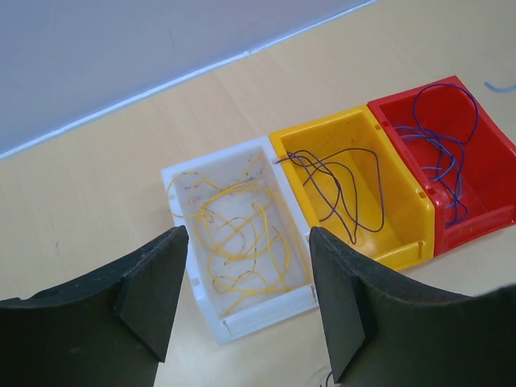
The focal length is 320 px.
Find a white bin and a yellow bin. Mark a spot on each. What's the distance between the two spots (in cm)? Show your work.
White bin: at (259, 207), depth ≈ 38.7 cm
Yellow bin: at (409, 215), depth ≈ 32.8 cm
Offset in the image plane ≈ 15.7 cm
Depth offset = 38.7 - 32.8 = 5.9 cm
Straight-line distance = √(offset in the image plane² + depth offset²) = √(15.7² + 5.9²) = 16.8 cm
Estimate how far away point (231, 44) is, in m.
0.480
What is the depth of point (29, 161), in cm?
42.7
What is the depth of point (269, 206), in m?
0.388
